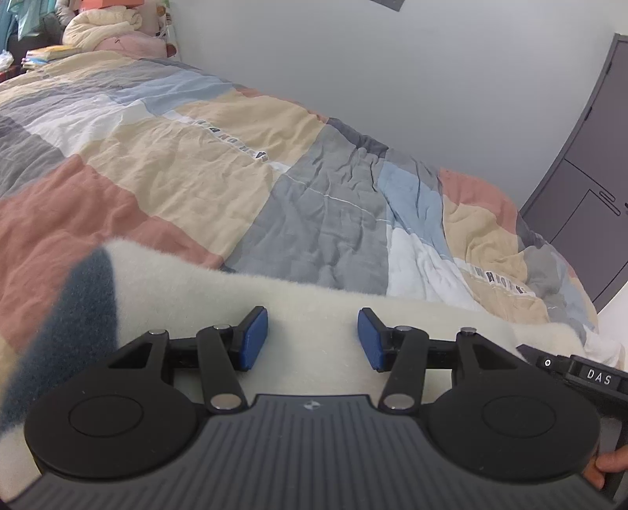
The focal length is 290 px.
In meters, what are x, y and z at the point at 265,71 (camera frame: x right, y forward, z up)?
(-0.263, 1.474, 1.003)

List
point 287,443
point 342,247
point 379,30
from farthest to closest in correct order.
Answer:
point 379,30, point 342,247, point 287,443

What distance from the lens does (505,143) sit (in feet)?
4.901

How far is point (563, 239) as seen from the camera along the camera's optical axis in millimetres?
1311

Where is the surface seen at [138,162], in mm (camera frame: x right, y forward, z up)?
(-199, 295, 101)

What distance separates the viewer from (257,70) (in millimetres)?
1472

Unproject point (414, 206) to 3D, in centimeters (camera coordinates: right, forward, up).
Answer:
(18.1, 51.0, 7.7)

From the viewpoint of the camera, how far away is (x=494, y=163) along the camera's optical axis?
5.197 feet

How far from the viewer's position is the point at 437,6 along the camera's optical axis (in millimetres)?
1090

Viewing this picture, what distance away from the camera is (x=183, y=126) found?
0.401 metres

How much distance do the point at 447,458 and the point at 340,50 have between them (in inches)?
67.13

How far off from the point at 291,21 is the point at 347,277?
1.590m

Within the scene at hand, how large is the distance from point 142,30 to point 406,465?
2091mm

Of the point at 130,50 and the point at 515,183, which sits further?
the point at 515,183

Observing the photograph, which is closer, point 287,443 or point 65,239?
point 287,443

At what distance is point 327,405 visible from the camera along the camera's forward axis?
6.2 cm

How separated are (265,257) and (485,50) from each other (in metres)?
1.756

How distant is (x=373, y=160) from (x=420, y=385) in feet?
1.899

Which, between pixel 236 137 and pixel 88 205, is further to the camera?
pixel 236 137

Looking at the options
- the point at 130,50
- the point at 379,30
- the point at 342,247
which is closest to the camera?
the point at 342,247

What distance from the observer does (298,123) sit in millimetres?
575

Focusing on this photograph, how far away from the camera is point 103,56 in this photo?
1.752 ft
